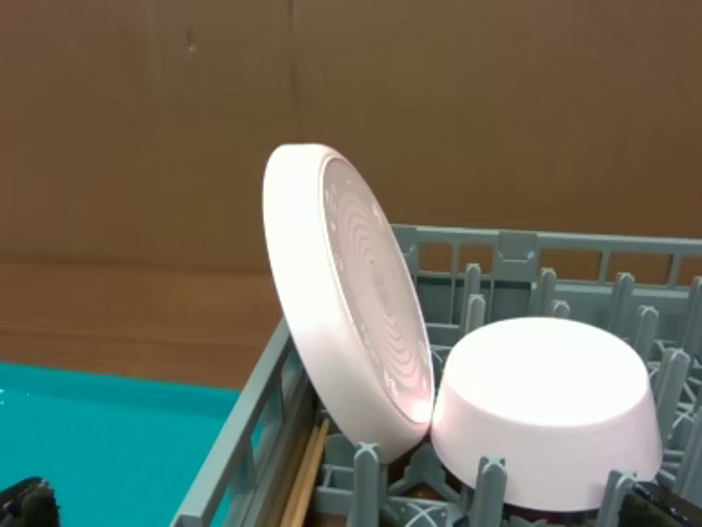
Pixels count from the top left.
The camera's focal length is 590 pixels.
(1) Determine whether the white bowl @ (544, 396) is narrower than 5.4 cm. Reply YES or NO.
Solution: NO
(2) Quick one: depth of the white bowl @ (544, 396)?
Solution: The camera is 27.4 cm from the white bowl @ (544, 396).
